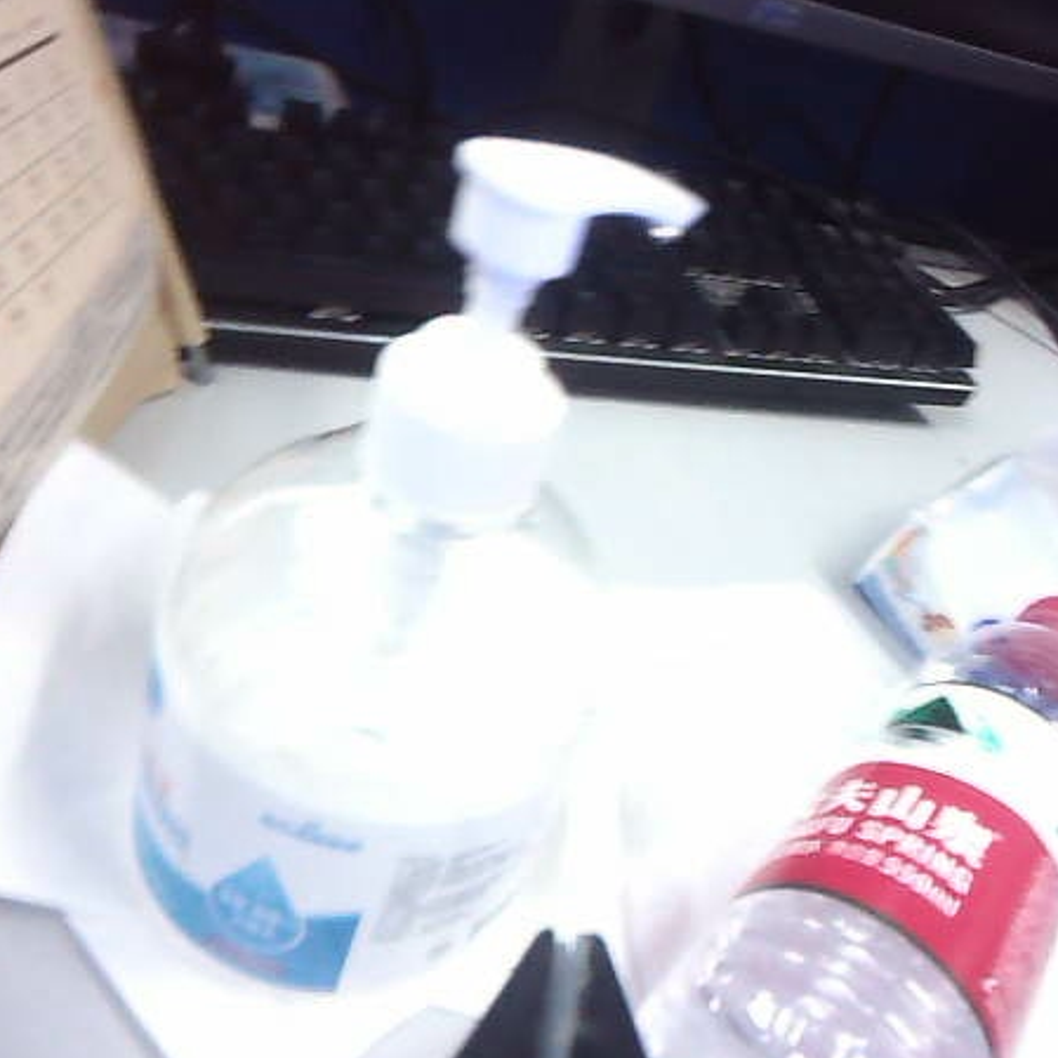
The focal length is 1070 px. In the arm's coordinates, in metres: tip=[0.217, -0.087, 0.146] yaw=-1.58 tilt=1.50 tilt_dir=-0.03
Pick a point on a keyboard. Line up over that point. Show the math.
Keyboard: pixel (790, 305)
Where the gripper would land: below the picture
Error right in the picture ≈ 0.083 m
Error up in the picture ≈ 0.398 m
Picture right, in the arm's axes = (cos(yaw), sin(yaw)) = (cos(-1.58), sin(-1.58)) = (-0.009, -1.000)
Picture up, in the arm's axes = (-sin(yaw), cos(yaw)) = (1.000, -0.009)
Move = error right * picture right + error up * picture up = 0.083 * (-0.009, -1.000) + 0.398 * (1.000, -0.009) = (0.397, -0.087) m
New position = tip + move = (0.217, -0.087) + (0.397, -0.087) = (0.614, -0.174) m
Length of the move = sqrt(0.397^2 + (-0.087)^2) = 0.406 m
Lined up to begin with (within 0.02 m)? 0.406 >= 0.02, so no
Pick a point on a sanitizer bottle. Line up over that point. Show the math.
Sanitizer bottle: pixel (366, 696)
Where the gripper would land: below the picture
Error right in the picture ≈ -0.030 m
Error up in the picture ≈ 0.071 m
Picture right, in the arm's axes = (cos(yaw), sin(yaw)) = (cos(-1.58), sin(-1.58)) = (-0.009, -1.000)
Picture up, in the arm's axes = (-sin(yaw), cos(yaw)) = (1.000, -0.009)
Move = error right * picture right + error up * picture up = -0.030 * (-0.009, -1.000) + 0.071 * (1.000, -0.009) = (0.071, 0.029) m
New position = tip + move = (0.217, -0.087) + (0.071, 0.029) = (0.288, -0.058) m
Length of the move = sqrt(0.071^2 + 0.029^2) = 0.077 m
Lined up to begin with (within 0.02 m)? 0.077 >= 0.02, so no
